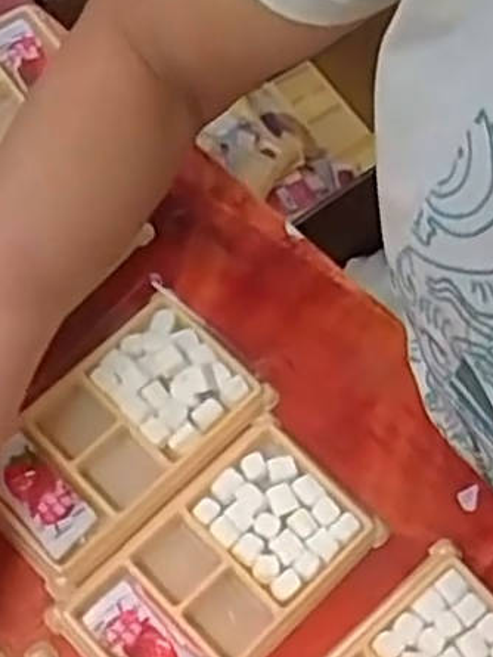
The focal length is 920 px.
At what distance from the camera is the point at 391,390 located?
453 millimetres

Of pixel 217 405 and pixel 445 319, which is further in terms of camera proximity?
pixel 217 405

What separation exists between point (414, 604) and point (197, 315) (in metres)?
0.169

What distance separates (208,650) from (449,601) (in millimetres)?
108

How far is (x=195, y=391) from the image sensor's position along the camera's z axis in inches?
17.08

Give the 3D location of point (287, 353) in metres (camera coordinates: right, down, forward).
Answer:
(0.020, 0.013, 0.457)

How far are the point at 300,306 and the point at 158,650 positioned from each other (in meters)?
0.182

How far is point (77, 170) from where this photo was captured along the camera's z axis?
374mm

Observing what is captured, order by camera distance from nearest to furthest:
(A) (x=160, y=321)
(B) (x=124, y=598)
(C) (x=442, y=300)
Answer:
1. (C) (x=442, y=300)
2. (B) (x=124, y=598)
3. (A) (x=160, y=321)

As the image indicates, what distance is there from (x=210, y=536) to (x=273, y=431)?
5.8cm

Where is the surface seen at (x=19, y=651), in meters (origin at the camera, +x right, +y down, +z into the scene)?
(-0.100, 0.142, 0.394)

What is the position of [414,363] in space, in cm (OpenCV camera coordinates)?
(8.1, 1.8, 45.4)

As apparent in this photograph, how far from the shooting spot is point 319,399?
1.473ft

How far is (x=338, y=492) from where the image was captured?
1.397 ft

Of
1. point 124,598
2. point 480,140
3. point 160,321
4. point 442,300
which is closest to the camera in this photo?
point 480,140

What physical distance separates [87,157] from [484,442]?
198 millimetres

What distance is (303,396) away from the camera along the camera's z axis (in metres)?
0.448

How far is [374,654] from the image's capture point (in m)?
0.394

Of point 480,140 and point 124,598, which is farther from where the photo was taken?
point 124,598

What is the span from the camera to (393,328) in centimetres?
46.8

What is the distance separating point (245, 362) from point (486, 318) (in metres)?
0.152

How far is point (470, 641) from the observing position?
0.400 m

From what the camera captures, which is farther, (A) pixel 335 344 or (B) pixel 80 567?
(A) pixel 335 344
